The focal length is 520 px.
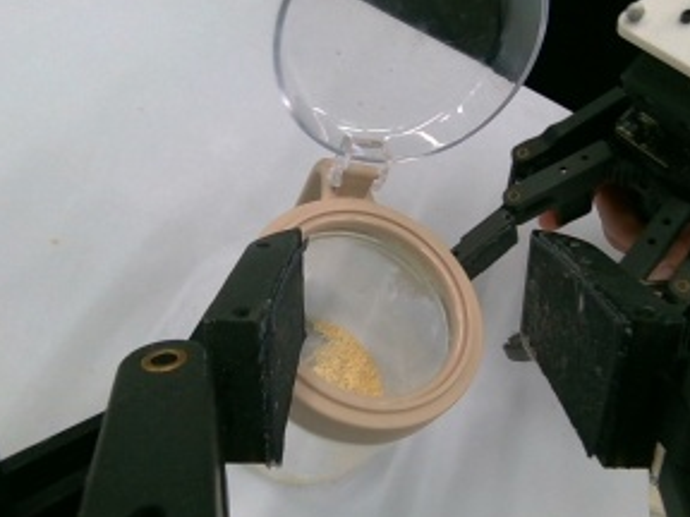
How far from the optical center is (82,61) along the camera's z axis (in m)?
0.29

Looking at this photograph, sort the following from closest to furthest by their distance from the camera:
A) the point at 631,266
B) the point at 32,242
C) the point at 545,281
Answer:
the point at 545,281
the point at 631,266
the point at 32,242

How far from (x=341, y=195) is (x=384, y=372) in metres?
0.10

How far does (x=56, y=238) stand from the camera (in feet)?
0.78

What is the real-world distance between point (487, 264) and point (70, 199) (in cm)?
19.9

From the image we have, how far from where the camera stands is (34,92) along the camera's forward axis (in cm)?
27.3

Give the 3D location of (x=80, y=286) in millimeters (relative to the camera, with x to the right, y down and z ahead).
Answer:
(-115, 12, 228)

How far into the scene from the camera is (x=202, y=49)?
0.33 m

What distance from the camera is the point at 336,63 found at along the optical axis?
0.507ft

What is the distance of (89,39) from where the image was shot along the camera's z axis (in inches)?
11.98

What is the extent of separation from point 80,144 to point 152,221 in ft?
0.19

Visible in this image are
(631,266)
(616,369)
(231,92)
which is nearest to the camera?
(616,369)

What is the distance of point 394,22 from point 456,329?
0.10m

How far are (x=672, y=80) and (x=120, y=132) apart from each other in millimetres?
253

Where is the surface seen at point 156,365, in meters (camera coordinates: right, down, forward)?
(-0.026, 0.015, 0.072)

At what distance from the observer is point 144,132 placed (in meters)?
0.28

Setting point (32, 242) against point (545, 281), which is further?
point (32, 242)

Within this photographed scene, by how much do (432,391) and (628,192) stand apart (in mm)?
160

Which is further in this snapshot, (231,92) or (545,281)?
(231,92)

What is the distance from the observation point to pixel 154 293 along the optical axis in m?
0.24

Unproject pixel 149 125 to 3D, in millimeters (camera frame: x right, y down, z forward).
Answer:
(-106, -73, 286)

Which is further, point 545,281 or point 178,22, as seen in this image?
point 178,22

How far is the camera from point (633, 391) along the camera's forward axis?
73mm
